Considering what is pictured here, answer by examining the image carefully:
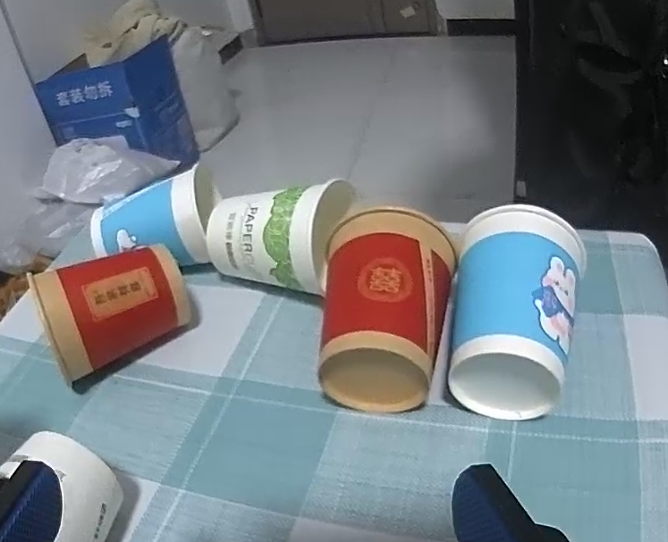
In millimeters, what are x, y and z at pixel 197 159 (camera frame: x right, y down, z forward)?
(-379, -320, 1505)

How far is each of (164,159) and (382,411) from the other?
1109 millimetres

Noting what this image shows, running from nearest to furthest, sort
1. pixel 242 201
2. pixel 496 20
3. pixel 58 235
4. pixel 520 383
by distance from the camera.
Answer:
1. pixel 520 383
2. pixel 242 201
3. pixel 58 235
4. pixel 496 20

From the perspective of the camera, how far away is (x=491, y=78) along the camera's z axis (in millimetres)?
1743

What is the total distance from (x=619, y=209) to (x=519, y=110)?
0.607 m

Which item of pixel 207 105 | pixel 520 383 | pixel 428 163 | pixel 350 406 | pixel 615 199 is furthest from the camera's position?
pixel 207 105

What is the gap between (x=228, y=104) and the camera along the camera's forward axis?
5.160 ft

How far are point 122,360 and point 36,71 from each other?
1225 millimetres

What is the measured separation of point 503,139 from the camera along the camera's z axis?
4.501 ft

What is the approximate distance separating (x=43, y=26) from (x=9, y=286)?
2.410 feet

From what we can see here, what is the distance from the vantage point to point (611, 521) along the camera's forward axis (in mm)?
188

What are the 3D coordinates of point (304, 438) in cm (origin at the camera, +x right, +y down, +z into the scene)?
(-1.3, 7.7, 24.6)

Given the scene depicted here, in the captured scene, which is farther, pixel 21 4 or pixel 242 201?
pixel 21 4

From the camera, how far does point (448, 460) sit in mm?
227

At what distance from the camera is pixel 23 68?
114.4 cm

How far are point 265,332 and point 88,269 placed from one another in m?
0.105

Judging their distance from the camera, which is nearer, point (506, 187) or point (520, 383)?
point (520, 383)

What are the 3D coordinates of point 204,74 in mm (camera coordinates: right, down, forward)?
(-346, -555, 1444)

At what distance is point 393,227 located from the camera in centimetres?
26.3

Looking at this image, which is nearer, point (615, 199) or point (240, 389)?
point (240, 389)

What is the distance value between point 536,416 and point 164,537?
17.2 cm

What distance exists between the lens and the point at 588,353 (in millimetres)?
261

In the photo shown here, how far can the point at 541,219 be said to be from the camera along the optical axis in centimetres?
24.7
